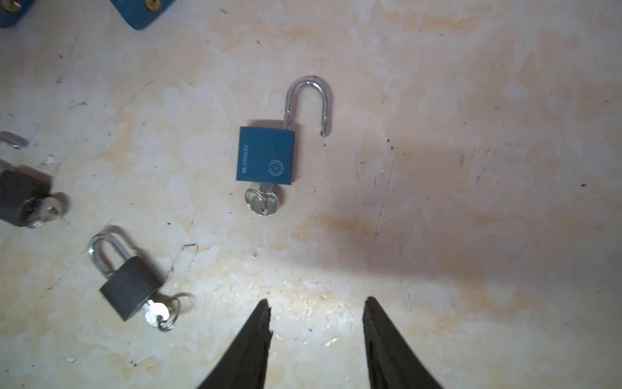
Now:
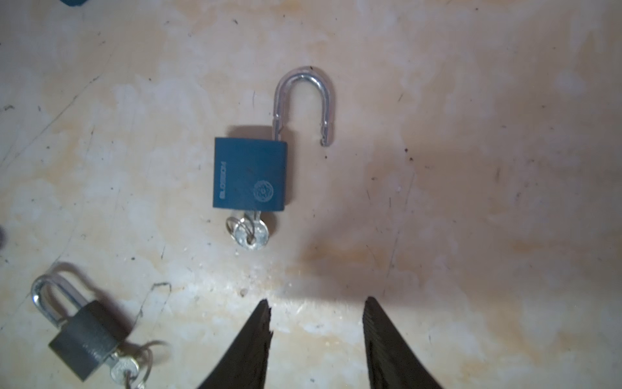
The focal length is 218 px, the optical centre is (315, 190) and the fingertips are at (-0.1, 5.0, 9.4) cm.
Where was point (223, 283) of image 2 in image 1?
[240, 245]
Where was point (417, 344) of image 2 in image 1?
[398, 302]
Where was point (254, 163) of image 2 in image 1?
[269, 146]
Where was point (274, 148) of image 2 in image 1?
[285, 135]
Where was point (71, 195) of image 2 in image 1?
[123, 172]
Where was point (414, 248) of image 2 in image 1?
[395, 219]
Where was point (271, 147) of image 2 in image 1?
[283, 134]
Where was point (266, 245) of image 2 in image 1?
[276, 214]
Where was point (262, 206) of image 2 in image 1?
[274, 179]
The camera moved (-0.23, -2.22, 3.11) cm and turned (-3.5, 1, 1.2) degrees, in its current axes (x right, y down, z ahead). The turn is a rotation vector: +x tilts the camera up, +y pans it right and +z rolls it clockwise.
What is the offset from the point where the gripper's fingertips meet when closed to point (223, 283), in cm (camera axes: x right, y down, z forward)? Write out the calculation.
Same point in image 1: (240, 245)
Lens distortion: small
Corrected for the turn = (240, 245) rotated by (3.5, -1, -1.2) degrees = (238, 233)
Shift in y = 233 - 283 = -50 px
Pixels from centre = 233 - 190 = 43 px
Depth = (focal length * move down - pixels from centre * move ahead) / shift = (218 * (-2.22) - 43 * 3.11) / (-50) = (-483.96 - 133.73) / (-50) = -617.69 / (-50) = 12.4 cm
Right of the camera ≈ -5.2 cm
Down from the camera ≈ 5.0 cm
Offset = (right, down, depth) - fingertips = (-5.2, 5.0, 12.4) - (-0.1, 5.0, 9.4) = (-5.1, 0.0, 3.0) cm
Is that point where the fingertips would close? no
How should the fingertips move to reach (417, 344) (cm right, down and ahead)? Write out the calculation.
Same point in image 1: (398, 302)
Lens distortion: small
Corrected for the turn = (398, 302) rotated by (3.5, -1, -1.2) degrees = (393, 283)
Shift in y = 283 - 344 = -61 px
Pixels from centre = 283 - 190 = 93 px
Depth = (focal length * move down - pixels from centre * move ahead) / shift = (218 * (-2.22) - 93 * 3.11) / (-61) = (-483.96 - 289.23) / (-61) = -773.19 / (-61) = 12.7 cm
Right of the camera ≈ 5.9 cm
Down from the camera ≈ 8.4 cm
Offset = (right, down, depth) - fingertips = (5.9, 8.4, 12.7) - (-0.1, 5.0, 9.4) = (6.0, 3.4, 3.3) cm
Is that point where the fingertips would close? no
